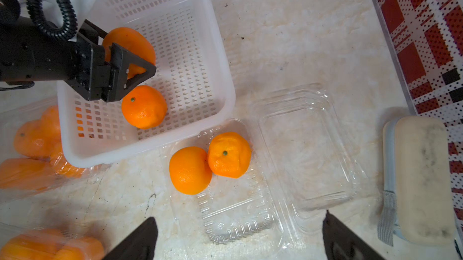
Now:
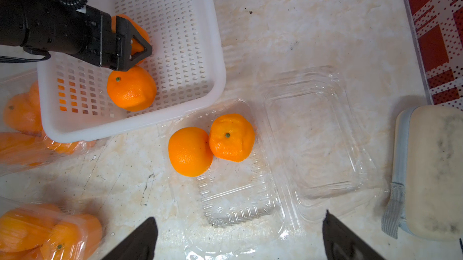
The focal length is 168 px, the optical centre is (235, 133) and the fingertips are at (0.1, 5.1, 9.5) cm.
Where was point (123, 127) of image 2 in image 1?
[136, 150]
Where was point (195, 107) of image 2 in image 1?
[204, 126]
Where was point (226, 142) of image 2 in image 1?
[224, 159]
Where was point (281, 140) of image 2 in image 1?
[276, 155]
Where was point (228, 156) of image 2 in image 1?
[226, 173]
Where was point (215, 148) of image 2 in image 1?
[213, 166]
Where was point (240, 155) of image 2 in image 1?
[238, 171]
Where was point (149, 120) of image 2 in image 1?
[158, 142]
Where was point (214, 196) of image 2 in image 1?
[214, 212]
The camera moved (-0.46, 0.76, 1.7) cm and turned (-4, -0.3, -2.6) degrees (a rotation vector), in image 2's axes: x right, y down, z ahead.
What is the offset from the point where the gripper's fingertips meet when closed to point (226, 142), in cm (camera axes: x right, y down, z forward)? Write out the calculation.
In image 1: (224, 159)
Lens distortion: small
With the camera's turn undone = (224, 159) rotated by (4, 0.3, 2.6) degrees = (224, 147)
Parallax in y = 147 - 142 = 5 px, too small to triangulate
Depth ≈ 26.0 cm
Right of the camera = (x - centre x) * depth / focal length = (226 - 235) * 26.0 / 168 = -1.4 cm
Down from the camera = (y - centre y) * depth / focal length = (142 - 133) * 26.0 / 168 = 1.4 cm
From the fingertips = (right, down, depth) - fingertips = (-1.4, 1.4, 26.0) - (0.1, 5.1, 9.5) = (-1.5, -3.7, 16.5) cm
Would closing now pinch that exact spot? no
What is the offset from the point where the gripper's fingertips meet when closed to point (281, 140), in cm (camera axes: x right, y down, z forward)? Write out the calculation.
In image 1: (276, 155)
Lens distortion: small
With the camera's turn undone = (276, 155) rotated by (4, 0.3, 2.6) degrees = (276, 145)
Parallax in x = 276 - 281 = -5 px, too small to triangulate
Depth ≈ 30.6 cm
Right of the camera = (x - centre x) * depth / focal length = (281 - 235) * 30.6 / 168 = 8.4 cm
Down from the camera = (y - centre y) * depth / focal length = (140 - 133) * 30.6 / 168 = 1.3 cm
From the fingertips = (right, down, depth) - fingertips = (8.4, 1.3, 30.6) - (0.1, 5.1, 9.5) = (8.3, -3.8, 21.1) cm
Would closing now pinch that exact spot? no
